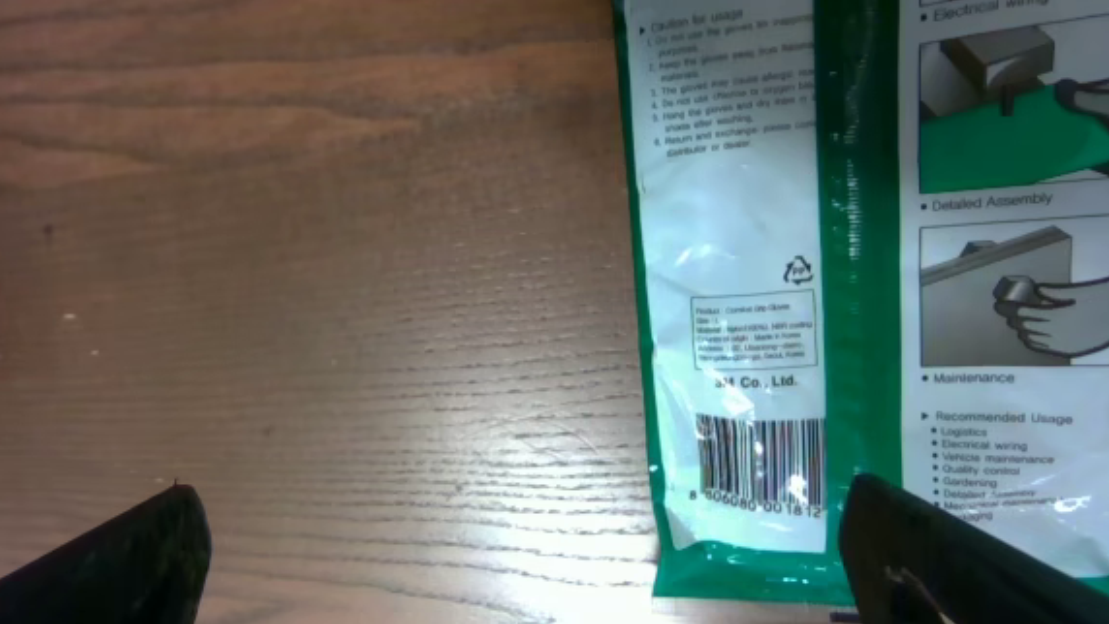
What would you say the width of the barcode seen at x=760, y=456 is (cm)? 3.5 centimeters.
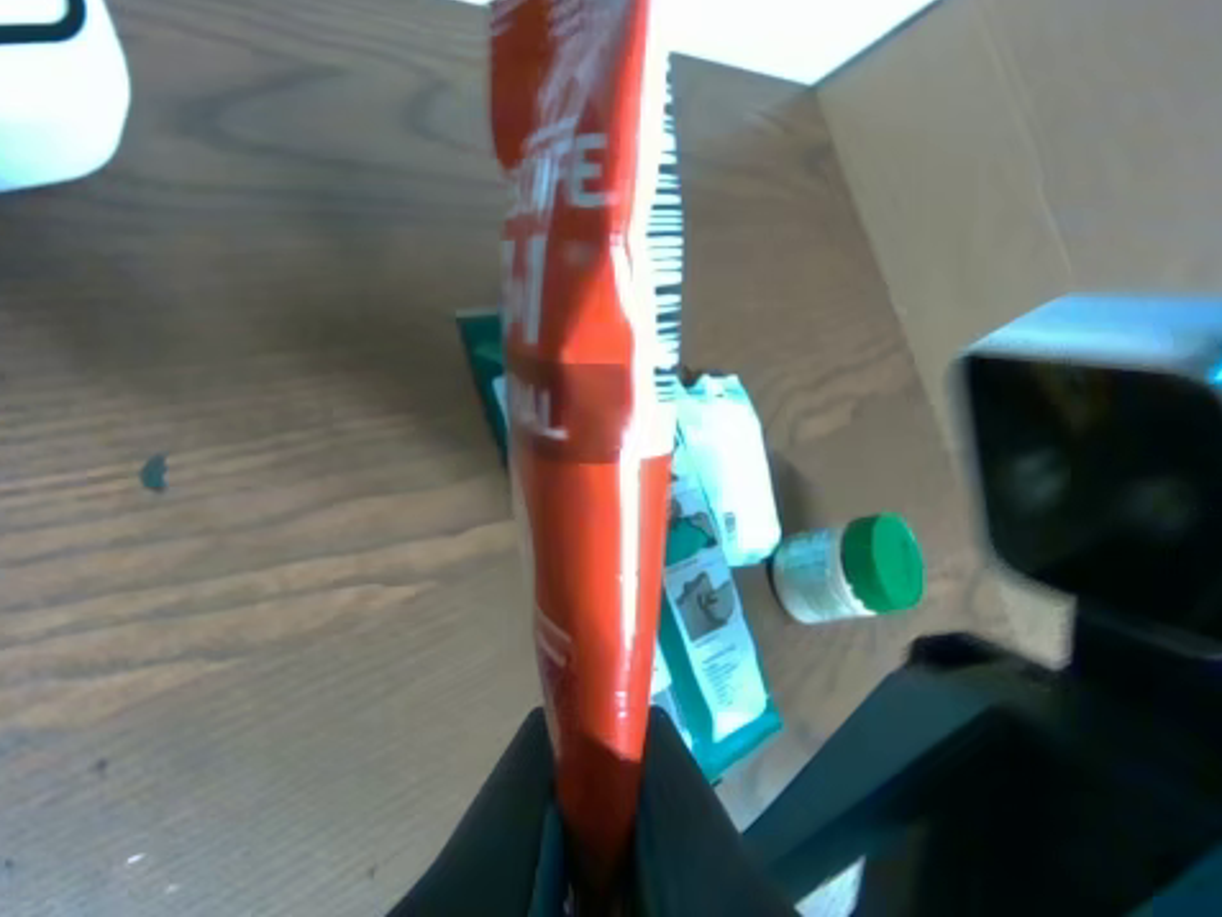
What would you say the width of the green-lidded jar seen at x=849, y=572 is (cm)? 6.0 centimeters.
